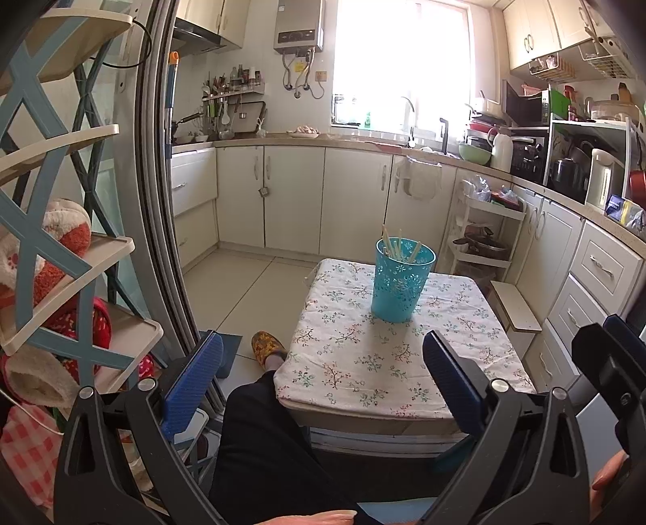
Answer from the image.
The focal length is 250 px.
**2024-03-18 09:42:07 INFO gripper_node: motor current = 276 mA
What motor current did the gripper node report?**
The gripper node reported a motor current of 276 mA.

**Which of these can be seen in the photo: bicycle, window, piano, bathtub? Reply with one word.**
Window

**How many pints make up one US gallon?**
There are 8 US pints in one US gallon.

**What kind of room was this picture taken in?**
It was taken in a kitchen with pale cabinets and a tiled floor.

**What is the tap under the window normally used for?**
Running water for washing

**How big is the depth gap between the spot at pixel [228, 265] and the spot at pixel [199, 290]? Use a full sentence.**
The additional distance from the camera to the spot at pixel [228, 265], beyond the spot at pixel [199, 290], is 269 mm.

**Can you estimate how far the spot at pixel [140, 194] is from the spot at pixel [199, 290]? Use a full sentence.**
As the crow flies, the spot at pixel [199, 290] to the spot at pixel [140, 194] is 1054 mm.

